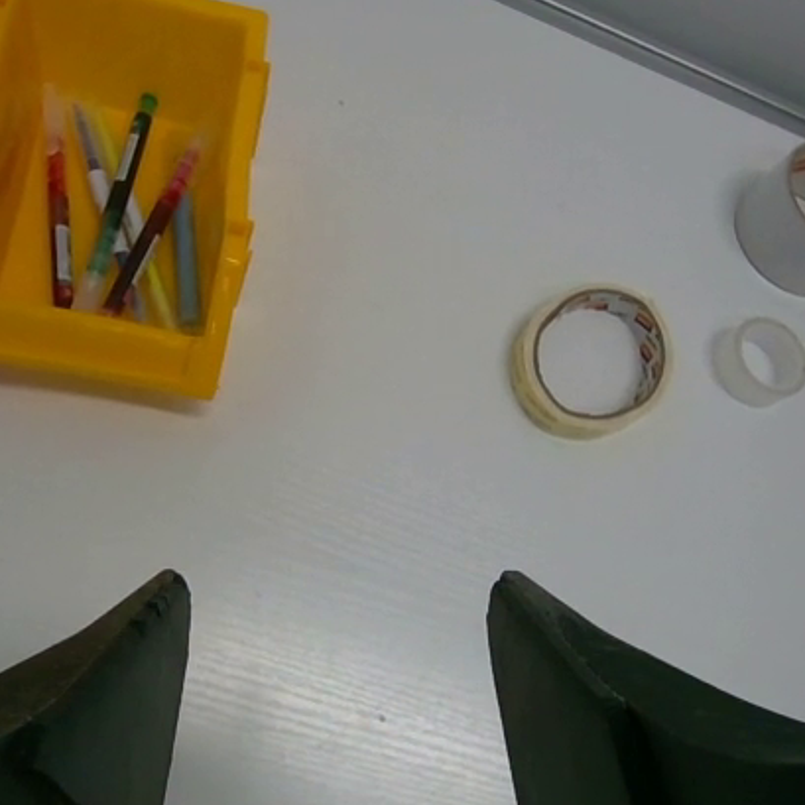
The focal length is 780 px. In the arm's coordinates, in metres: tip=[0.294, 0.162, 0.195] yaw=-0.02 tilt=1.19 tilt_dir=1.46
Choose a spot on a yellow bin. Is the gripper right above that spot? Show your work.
Yellow bin: pixel (109, 48)
Where the gripper would land: (245, 676)
Error right in the picture ≈ -0.080 m
Error up in the picture ≈ 0.289 m
Picture right, in the arm's axes = (cos(yaw), sin(yaw)) = (cos(-0.02), sin(-0.02)) = (1.000, -0.020)
Picture up, in the arm's axes = (-sin(yaw), cos(yaw)) = (0.020, 1.000)
Move = error right · picture right + error up · picture up = -0.080 · (1.000, -0.020) + 0.289 · (0.020, 1.000) = (-0.074, 0.291) m
Goal = tip + move = (0.294, 0.162) + (-0.074, 0.291) = (0.220, 0.453) m
Length of the move = √((-0.074)² + 0.291²) = 0.300 m
Lined up (within 0.02 m)? 0.300 ≥ 0.02, so no
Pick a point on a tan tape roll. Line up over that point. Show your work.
Tan tape roll: pixel (634, 309)
Where the gripper would land: (245, 676)
Error right in the picture ≈ 0.216 m
Error up in the picture ≈ 0.204 m
Picture right, in the arm's axes = (cos(yaw), sin(yaw)) = (cos(-0.02), sin(-0.02)) = (1.000, -0.020)
Picture up, in the arm's axes = (-sin(yaw), cos(yaw)) = (0.020, 1.000)
Move = error right · picture right + error up · picture up = 0.216 · (1.000, -0.020) + 0.204 · (0.020, 1.000) = (0.220, 0.200) m
Goal = tip + move = (0.294, 0.162) + (0.220, 0.200) = (0.514, 0.362) m
Length of the move = √(0.220² + 0.200²) = 0.297 m
Lined up to begin with (within 0.02 m)? 0.297 ≥ 0.02, so no
